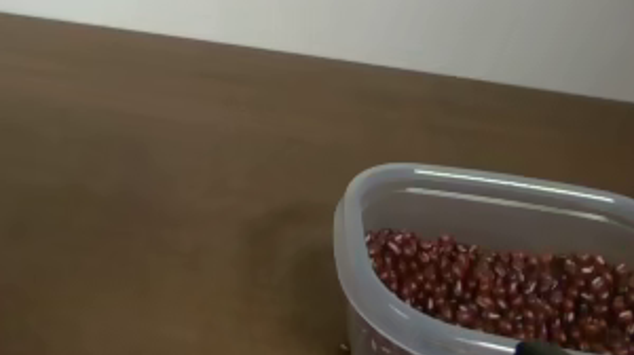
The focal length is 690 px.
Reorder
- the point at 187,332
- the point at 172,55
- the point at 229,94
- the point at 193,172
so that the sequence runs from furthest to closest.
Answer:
the point at 172,55, the point at 229,94, the point at 193,172, the point at 187,332

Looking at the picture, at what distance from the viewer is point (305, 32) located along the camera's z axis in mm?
616

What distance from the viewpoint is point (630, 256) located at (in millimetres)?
348

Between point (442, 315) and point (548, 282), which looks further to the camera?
point (548, 282)

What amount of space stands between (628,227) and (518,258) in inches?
1.97

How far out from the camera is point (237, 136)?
1.604 feet

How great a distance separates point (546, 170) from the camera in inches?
20.95

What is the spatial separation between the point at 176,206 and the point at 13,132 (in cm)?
13.2

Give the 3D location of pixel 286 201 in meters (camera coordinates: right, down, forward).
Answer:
(-0.021, 0.015, 0.434)

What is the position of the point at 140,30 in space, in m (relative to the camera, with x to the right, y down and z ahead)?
(-0.162, -0.135, 0.609)

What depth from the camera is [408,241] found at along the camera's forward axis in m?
0.34

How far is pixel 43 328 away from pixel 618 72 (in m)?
0.54

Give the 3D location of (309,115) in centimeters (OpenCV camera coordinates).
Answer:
(-0.8, -4.8, 53.3)

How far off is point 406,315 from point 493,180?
0.375 ft

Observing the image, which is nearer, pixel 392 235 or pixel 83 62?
pixel 392 235

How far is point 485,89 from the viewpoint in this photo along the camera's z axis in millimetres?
634

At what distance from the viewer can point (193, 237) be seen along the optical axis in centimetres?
38.6

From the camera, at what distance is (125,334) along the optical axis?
31.9 cm

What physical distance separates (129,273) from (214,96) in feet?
0.70

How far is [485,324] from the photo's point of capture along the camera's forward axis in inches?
12.16

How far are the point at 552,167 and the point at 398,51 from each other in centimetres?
16.9

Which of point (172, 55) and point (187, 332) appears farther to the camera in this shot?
point (172, 55)

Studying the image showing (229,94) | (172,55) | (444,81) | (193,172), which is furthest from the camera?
(444,81)
